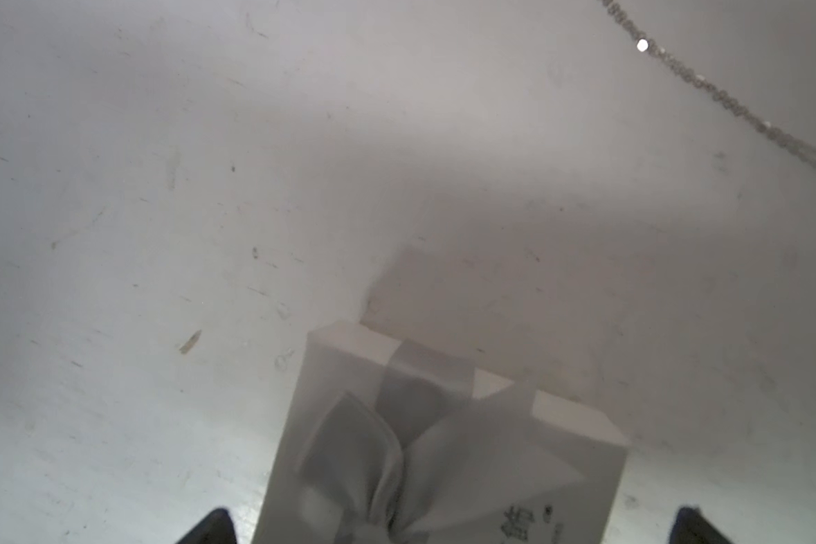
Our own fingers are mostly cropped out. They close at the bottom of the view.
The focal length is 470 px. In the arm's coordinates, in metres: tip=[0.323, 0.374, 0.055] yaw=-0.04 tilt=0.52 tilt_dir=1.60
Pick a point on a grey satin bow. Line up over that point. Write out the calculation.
Grey satin bow: pixel (439, 503)
Going straight down, the gripper lands at: (457, 521)
Error right in the image ~ -0.004 m
Error up in the image ~ 0.004 m
Image right, in the arm's axes = (cos(yaw), sin(yaw)) = (cos(-0.04), sin(-0.04)) = (0.999, -0.040)
Image up, in the arm's axes = (-sin(yaw), cos(yaw)) = (0.040, 0.999)
Move = error right * image right + error up * image up = -0.004 * (0.999, -0.040) + 0.004 * (0.040, 0.999) = (-0.004, 0.004) m
Target = tip + move = (0.323, 0.374) + (-0.004, 0.004) = (0.319, 0.378) m
Distance to move = sqrt((-0.004)**2 + 0.004**2) = 0.006 m
Lined up already (within 0.02 m)? 0.006 < 0.02, so yes
